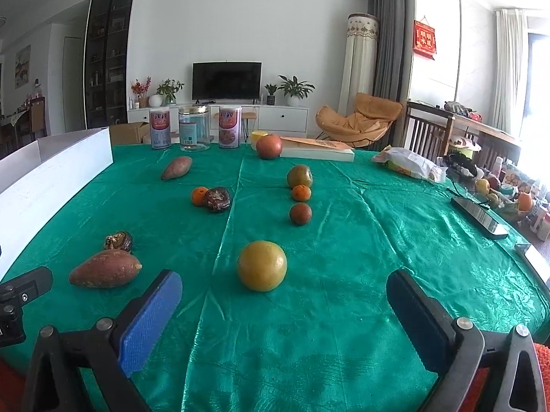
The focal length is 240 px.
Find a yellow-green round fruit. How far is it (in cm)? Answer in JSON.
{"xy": [262, 263], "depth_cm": 22.5}
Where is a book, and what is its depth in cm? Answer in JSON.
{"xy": [295, 147], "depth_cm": 64.3}
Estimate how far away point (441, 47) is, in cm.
190.2
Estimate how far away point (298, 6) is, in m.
2.316
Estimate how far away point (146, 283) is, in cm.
22.4
